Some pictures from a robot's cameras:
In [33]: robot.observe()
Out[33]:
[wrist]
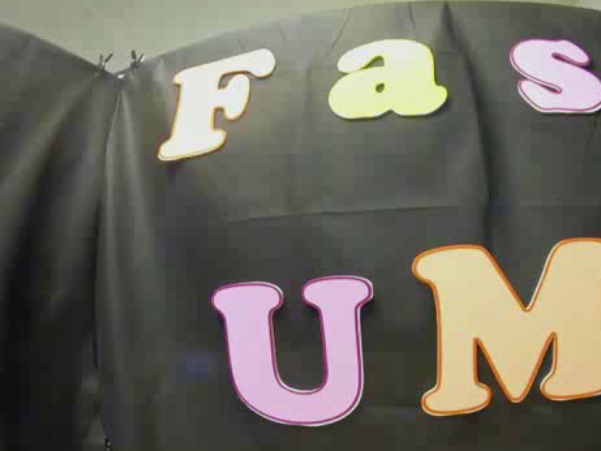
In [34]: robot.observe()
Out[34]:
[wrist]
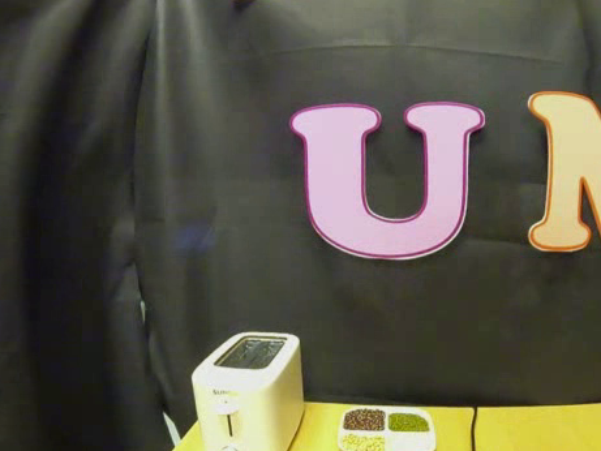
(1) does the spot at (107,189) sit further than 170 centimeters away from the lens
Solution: No.
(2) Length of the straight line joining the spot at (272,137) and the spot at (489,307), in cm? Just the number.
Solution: 50.0
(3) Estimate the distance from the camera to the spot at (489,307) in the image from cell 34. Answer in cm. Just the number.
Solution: 63.5
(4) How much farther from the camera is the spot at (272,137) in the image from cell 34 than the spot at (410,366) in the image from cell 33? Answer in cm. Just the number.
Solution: 10.2
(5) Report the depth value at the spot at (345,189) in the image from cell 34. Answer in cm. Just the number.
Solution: 69.3
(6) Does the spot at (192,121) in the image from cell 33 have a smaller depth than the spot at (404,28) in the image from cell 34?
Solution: No.
